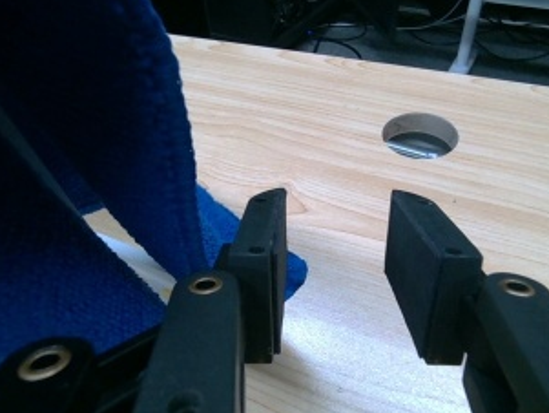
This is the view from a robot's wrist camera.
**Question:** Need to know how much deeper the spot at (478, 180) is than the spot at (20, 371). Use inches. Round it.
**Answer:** by 7 inches

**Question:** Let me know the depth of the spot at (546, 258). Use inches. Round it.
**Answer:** About 7 inches from the camera.

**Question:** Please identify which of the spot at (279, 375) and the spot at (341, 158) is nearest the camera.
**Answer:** It's the spot at (279, 375).

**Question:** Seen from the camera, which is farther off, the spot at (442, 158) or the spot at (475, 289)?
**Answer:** The spot at (442, 158) is the more distant one.

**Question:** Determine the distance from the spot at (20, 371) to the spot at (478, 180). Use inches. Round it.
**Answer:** About 9 inches apart.

